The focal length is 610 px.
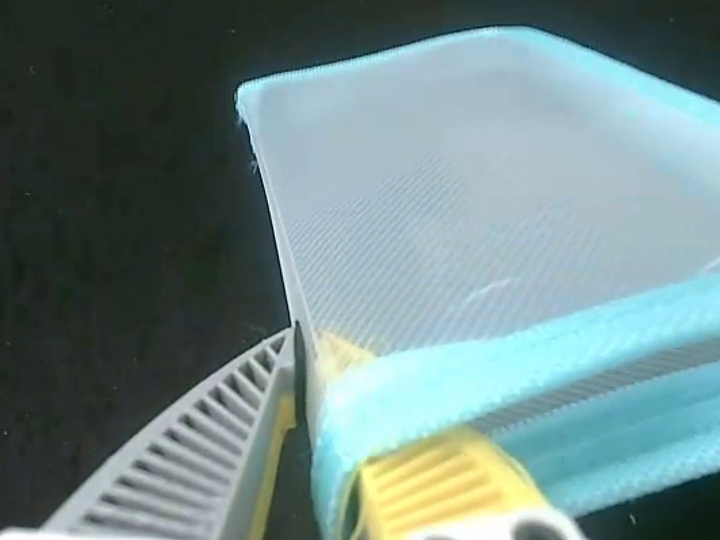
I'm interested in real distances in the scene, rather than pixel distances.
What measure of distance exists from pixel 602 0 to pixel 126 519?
31.1cm

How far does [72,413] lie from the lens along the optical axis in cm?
23.7

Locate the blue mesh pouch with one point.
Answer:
(486, 195)

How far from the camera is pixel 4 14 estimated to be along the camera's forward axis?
13.14 inches

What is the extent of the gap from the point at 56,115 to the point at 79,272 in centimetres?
9.0

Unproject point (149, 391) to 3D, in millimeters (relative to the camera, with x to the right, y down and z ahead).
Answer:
(-80, 46, 237)

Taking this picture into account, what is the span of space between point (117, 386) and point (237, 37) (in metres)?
0.18

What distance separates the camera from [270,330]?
242 millimetres

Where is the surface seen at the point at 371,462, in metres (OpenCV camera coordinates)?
(0.002, 0.029, 0.093)

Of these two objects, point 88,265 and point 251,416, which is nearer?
point 251,416

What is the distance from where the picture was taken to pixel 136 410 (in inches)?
9.24

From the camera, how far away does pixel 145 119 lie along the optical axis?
0.29 meters

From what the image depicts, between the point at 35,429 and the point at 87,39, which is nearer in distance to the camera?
the point at 35,429

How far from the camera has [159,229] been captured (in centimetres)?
26.7

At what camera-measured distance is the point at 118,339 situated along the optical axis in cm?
24.7

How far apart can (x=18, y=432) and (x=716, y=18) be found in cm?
35.2

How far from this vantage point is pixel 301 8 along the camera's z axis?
12.40 inches

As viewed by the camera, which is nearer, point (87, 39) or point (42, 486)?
point (42, 486)
